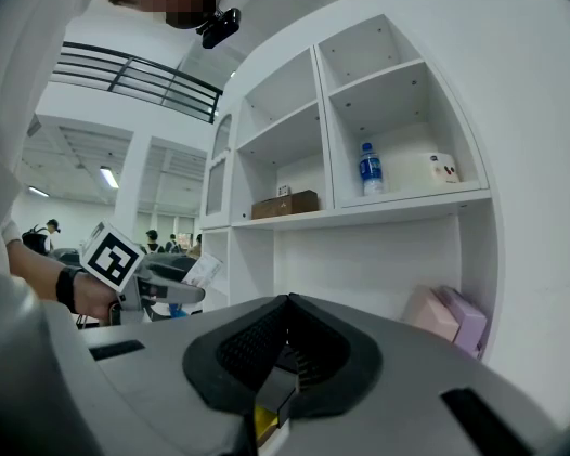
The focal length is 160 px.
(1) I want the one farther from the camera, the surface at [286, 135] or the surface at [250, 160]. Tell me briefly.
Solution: The surface at [250, 160], it's more distant.
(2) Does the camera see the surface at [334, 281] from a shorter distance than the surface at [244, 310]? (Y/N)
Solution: N.
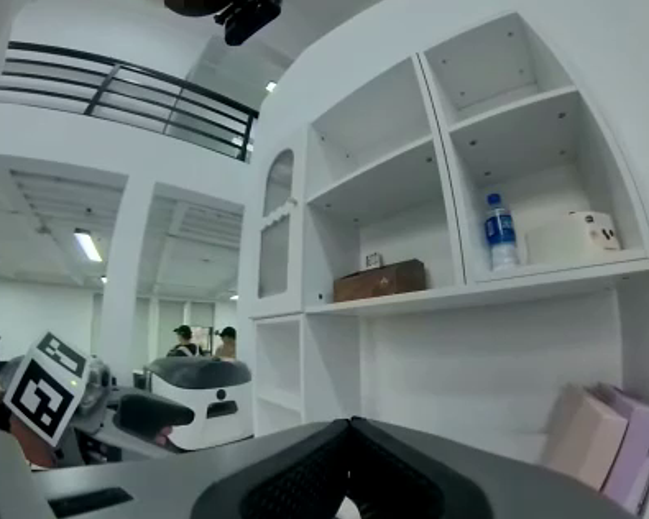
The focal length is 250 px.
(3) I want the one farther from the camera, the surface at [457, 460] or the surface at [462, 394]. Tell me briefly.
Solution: The surface at [462, 394], it's more distant.
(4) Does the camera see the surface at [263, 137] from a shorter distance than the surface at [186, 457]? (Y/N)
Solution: N.
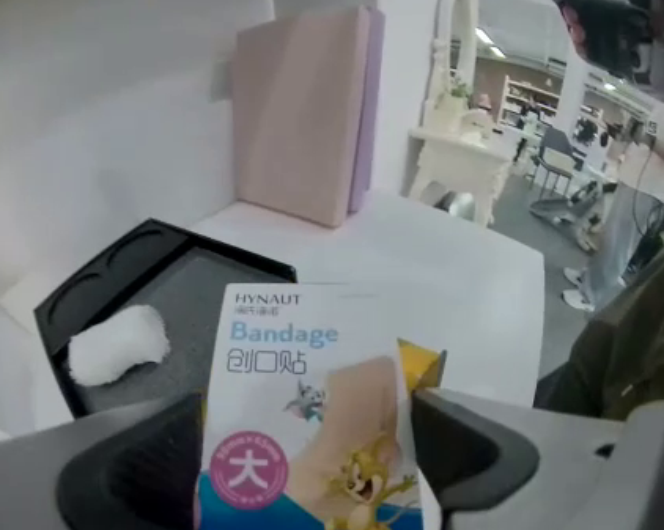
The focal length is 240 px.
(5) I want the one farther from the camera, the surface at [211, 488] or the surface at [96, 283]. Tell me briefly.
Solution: The surface at [96, 283], it's more distant.
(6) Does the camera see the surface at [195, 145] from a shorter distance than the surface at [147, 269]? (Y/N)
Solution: N.
